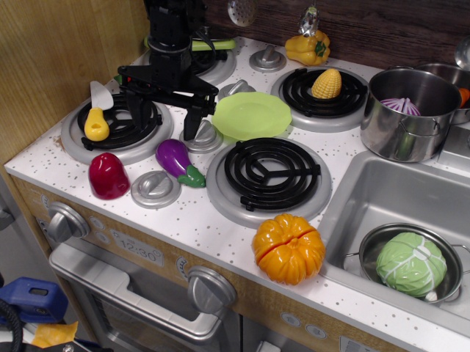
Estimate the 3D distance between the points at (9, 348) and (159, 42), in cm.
27.4
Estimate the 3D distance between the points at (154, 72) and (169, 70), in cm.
1.6
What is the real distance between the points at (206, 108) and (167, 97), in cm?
4.2
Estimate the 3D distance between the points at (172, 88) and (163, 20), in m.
0.070
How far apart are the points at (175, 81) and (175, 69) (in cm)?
1.3
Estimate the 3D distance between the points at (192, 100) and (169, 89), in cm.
3.0
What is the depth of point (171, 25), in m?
0.390
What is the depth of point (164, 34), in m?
0.399
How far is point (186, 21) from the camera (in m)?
0.387
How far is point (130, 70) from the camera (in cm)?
45.0
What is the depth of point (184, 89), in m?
0.442
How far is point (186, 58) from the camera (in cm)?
44.5
